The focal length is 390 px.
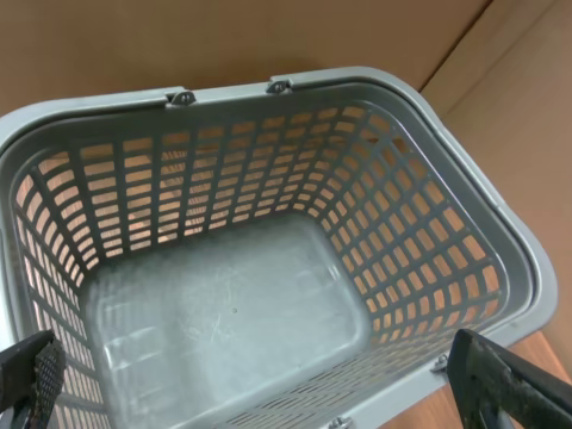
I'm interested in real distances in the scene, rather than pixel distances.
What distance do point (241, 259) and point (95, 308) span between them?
198 millimetres

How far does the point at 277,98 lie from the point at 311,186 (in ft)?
0.66

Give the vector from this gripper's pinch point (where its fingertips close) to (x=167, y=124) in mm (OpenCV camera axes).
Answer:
(-99, -115, 246)

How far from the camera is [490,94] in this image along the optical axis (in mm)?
744

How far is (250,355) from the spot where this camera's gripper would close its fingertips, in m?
0.42

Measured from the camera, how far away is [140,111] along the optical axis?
0.32m

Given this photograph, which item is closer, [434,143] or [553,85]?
[434,143]

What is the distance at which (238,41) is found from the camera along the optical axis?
1.694 ft

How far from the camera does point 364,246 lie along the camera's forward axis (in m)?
0.54

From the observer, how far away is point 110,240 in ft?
1.45

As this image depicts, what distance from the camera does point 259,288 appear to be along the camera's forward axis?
1.746 ft

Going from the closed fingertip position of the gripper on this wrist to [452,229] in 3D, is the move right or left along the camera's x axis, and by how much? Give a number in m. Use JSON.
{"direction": "right", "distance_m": 0.184}

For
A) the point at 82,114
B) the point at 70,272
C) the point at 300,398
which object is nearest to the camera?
the point at 82,114

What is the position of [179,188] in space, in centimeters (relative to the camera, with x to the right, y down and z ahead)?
(-12.0, -2.9, 42.8)

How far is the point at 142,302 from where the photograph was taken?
1.549ft

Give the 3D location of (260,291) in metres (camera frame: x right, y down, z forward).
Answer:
(-0.036, 0.106, 0.532)

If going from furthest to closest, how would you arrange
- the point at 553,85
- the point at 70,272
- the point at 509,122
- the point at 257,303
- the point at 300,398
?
1. the point at 509,122
2. the point at 553,85
3. the point at 257,303
4. the point at 70,272
5. the point at 300,398

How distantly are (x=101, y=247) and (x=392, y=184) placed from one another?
358mm

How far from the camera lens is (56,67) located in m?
0.45

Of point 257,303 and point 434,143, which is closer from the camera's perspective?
point 434,143

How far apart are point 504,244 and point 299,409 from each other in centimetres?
24.5

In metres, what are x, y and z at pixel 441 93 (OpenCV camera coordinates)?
(0.296, -0.232, 0.761)

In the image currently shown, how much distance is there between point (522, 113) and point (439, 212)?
39.7 centimetres

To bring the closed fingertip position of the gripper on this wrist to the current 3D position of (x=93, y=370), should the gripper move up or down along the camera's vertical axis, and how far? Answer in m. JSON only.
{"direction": "down", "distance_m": 0.132}

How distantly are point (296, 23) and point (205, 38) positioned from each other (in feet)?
0.41

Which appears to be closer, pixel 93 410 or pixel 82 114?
pixel 82 114

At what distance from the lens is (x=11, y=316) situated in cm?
20.5
